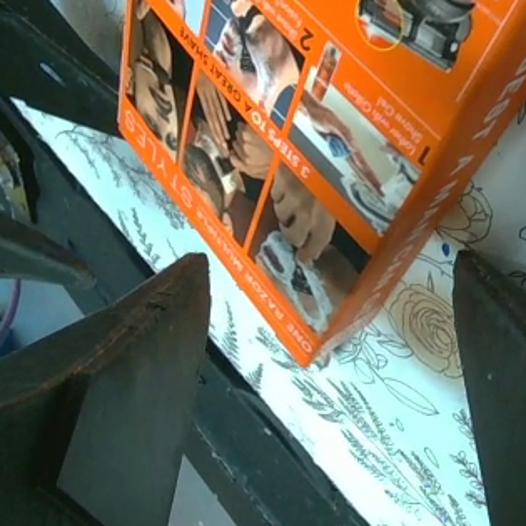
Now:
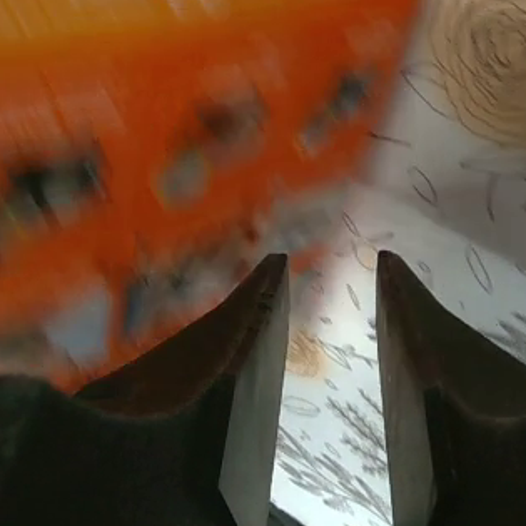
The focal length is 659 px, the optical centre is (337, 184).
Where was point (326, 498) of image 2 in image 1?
[390, 489]
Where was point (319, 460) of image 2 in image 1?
[404, 454]
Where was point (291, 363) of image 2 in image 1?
[424, 350]
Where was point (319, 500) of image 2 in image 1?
[379, 486]
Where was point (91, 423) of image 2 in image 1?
on the gripper
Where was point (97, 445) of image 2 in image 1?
on the gripper
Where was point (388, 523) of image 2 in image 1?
out of view
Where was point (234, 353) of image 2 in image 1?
on the gripper
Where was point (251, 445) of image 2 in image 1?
on the gripper
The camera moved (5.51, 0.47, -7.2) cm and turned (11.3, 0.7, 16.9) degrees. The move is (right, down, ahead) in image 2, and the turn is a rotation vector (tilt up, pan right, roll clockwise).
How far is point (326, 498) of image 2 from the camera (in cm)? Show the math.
In image 1: (390, 489)
Lens distortion: small
With the camera's turn undone = (390, 489) rotated by (-11.3, -0.7, -16.9) degrees = (505, 630)
Disparity in x = 505 − 326 = 179 px
Pixels from centre = 505 − 337 = 168 px
Depth = (focal length × move right − pixels from centre × move ahead) / disparity = (659 × 5.51 − 168 × (-7.2)) / 179 = (3631.09 − (-1209.6)) / 179 = 4840.69 / 179 = 27.0 cm
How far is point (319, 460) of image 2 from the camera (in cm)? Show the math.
In image 1: (404, 454)
Lens distortion: small
With the camera's turn undone = (404, 454) rotated by (-11.3, -0.7, -16.9) degrees = (506, 584)
Disparity in x = 506 − 319 = 187 px
Pixels from centre = 506 − 337 = 169 px
Depth = (focal length × move right − pixels from centre × move ahead) / disparity = (659 × 5.51 − 169 × (-7.2)) / 187 = (3631.09 − (-1216.8)) / 187 = 4847.89 / 187 = 25.9 cm
